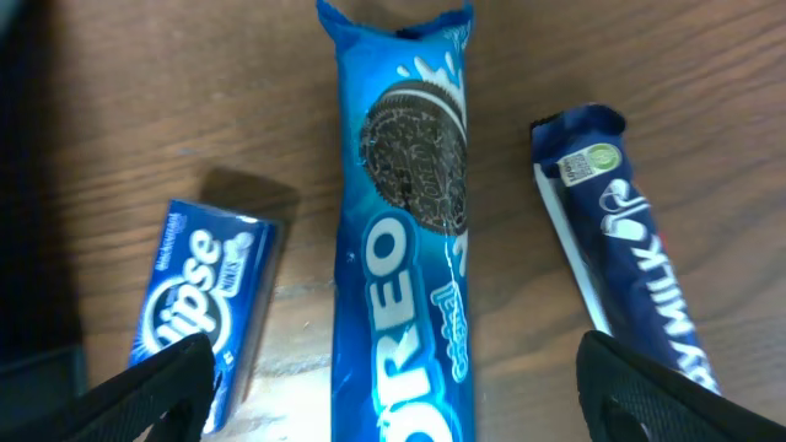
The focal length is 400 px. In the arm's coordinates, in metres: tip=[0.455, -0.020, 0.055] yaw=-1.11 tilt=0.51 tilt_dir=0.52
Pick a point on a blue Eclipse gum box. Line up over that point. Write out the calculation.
Blue Eclipse gum box: pixel (214, 265)
Spot straight below the gripper: (390, 349)
Gap right in the picture ≈ -0.062 m
Gap up in the picture ≈ 0.021 m
Picture right, in the arm's axes = (cos(yaw), sin(yaw)) = (cos(-1.11), sin(-1.11)) = (0.445, -0.896)
Picture up, in the arm's axes = (-sin(yaw), cos(yaw)) = (0.896, 0.445)
Move = gap right × picture right + gap up × picture up = -0.062 × (0.445, -0.896) + 0.021 × (0.896, 0.445) = (-0.009, 0.065) m
Target = tip + move = (0.455, -0.020) + (-0.009, 0.065) = (0.446, 0.045) m
Length of the move = √((-0.009)² + 0.065²) = 0.066 m
Lined up to begin with (within 0.02 m)? 0.066 ≥ 0.02, so no
